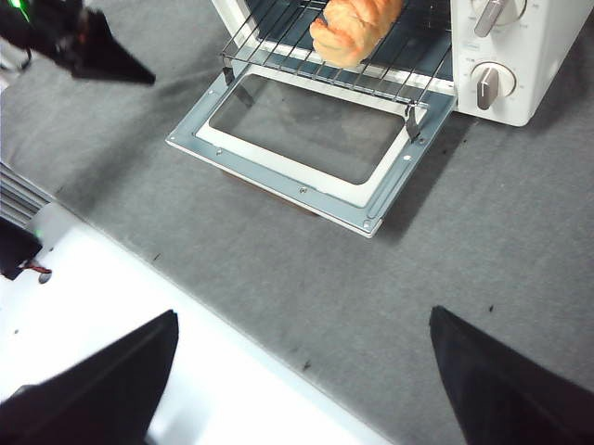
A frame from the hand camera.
If the camera pans left, will the rack located at (411, 57) drift toward the middle of the frame?
Answer: no
Say the rack located at (411, 57) is blown leftward. Does it drift toward the middle or the edge of the image?
Answer: the middle
